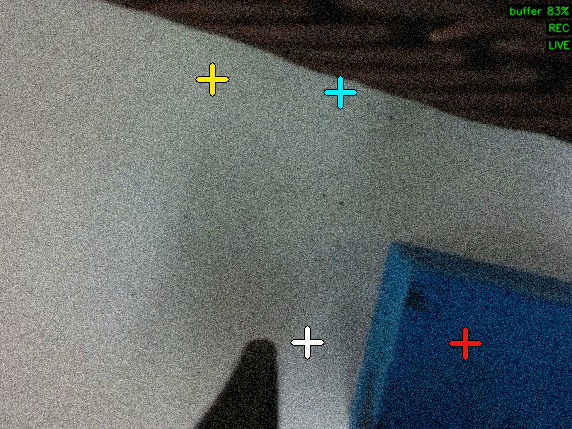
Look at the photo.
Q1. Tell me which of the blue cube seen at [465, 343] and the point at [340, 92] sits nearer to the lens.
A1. the blue cube seen at [465, 343]

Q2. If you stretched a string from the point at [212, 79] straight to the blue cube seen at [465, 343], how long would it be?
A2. 3.7 inches

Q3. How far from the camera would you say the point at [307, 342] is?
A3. 5.7 inches

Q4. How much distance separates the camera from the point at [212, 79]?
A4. 5.7 inches

